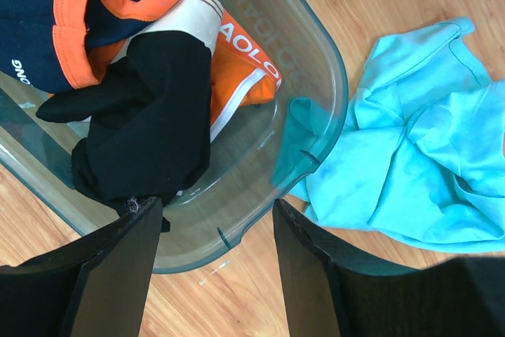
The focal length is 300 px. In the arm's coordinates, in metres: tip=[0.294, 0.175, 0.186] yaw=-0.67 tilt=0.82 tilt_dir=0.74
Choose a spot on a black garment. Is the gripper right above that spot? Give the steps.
Black garment: at (139, 158)
Going straight down, the gripper lands at: (200, 182)
Error right in the picture ≈ -0.046 m
Error up in the picture ≈ 0.021 m
Picture right, in the arm's axes = (cos(yaw), sin(yaw)) = (cos(-0.67), sin(-0.67)) = (0.784, -0.621)
Picture up, in the arm's axes = (-sin(yaw), cos(yaw)) = (0.621, 0.784)
Move = error right × picture right + error up × picture up = -0.046 × (0.784, -0.621) + 0.021 × (0.621, 0.784) = (-0.023, 0.045) m
Target = tip + move = (0.294, 0.175) + (-0.023, 0.045) = (0.271, 0.220) m
Distance to move = √((-0.023)² + 0.045²) = 0.051 m
Lined up (within 0.02 m)? 0.051 ≥ 0.02, so no
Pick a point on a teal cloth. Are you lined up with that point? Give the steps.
Teal cloth: at (416, 180)
Going straight down, the gripper lands at: (200, 182)
Error right in the picture ≈ 0.233 m
Error up in the picture ≈ -0.006 m
Picture right, in the arm's axes = (cos(yaw), sin(yaw)) = (cos(-0.67), sin(-0.67)) = (0.784, -0.621)
Picture up, in the arm's axes = (-sin(yaw), cos(yaw)) = (0.621, 0.784)
Move = error right × picture right + error up × picture up = 0.233 × (0.784, -0.621) + (-0.006) × (0.621, 0.784) = (0.179, -0.149) m
Target = tip + move = (0.294, 0.175) + (0.179, -0.149) = (0.473, 0.026) m
Distance to move = √(0.179² + (-0.149)²) = 0.233 m
Lined up (within 0.02 m)? 0.233 ≥ 0.02, so no
